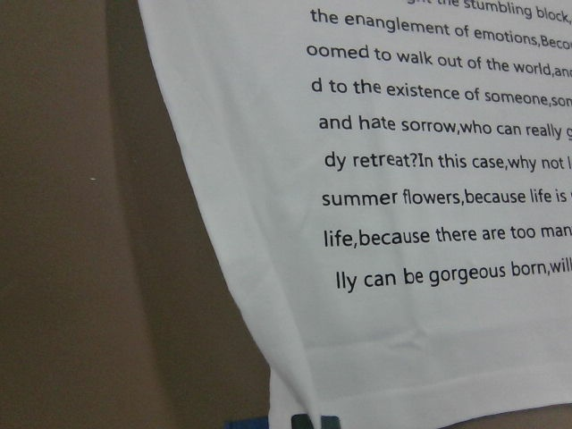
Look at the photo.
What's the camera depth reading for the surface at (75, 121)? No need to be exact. 8 inches.
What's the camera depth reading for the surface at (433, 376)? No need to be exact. 9 inches.
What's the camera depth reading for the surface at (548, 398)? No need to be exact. 10 inches.
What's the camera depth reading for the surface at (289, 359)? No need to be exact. 7 inches.
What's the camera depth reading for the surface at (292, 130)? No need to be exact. 9 inches.
